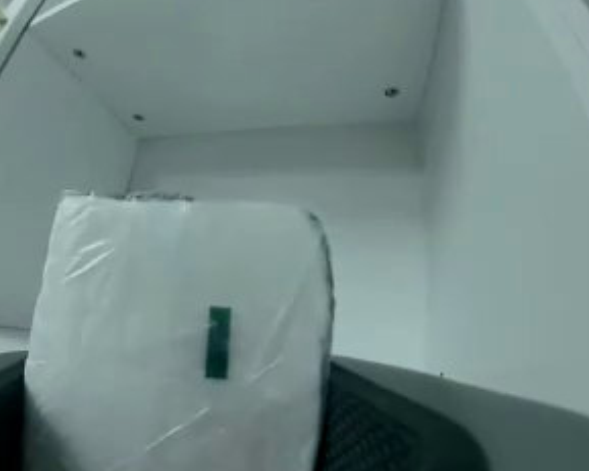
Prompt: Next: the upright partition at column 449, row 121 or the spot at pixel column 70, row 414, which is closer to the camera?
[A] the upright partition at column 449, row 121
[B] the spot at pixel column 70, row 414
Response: B

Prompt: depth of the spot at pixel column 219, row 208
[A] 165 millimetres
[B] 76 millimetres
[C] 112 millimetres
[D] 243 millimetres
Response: B

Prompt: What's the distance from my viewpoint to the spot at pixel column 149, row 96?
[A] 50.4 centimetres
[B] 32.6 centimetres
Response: B

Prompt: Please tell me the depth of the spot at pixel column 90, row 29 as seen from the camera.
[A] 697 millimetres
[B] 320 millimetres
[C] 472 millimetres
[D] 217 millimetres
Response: D

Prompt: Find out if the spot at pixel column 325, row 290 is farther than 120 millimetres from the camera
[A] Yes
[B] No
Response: B

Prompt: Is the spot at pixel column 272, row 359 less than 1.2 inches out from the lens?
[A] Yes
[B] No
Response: B

